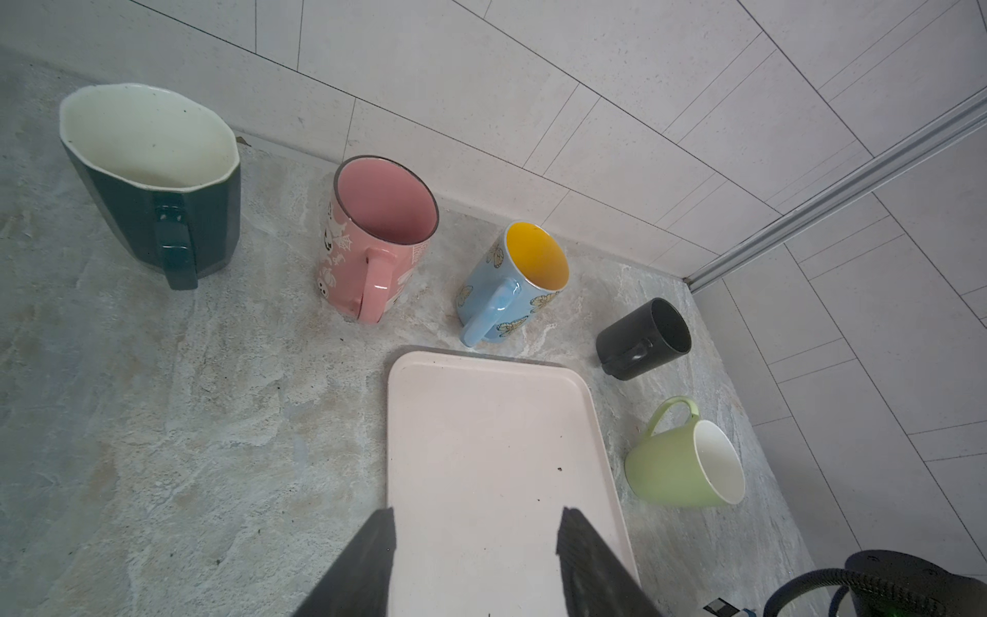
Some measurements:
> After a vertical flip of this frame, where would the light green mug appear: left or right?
right
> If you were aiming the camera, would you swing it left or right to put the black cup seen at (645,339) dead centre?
right
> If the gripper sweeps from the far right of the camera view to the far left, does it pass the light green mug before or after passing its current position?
before
